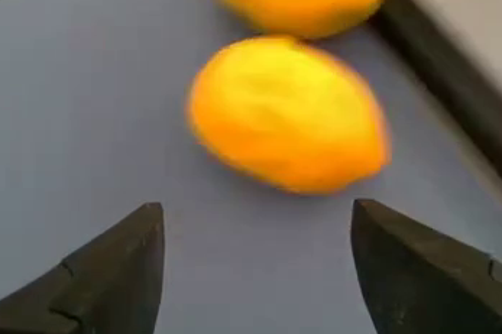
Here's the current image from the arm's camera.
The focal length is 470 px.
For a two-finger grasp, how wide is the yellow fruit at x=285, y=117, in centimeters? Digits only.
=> 5.2
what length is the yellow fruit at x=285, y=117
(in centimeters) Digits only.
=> 8.0
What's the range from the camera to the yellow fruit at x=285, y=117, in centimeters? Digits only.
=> 16.4
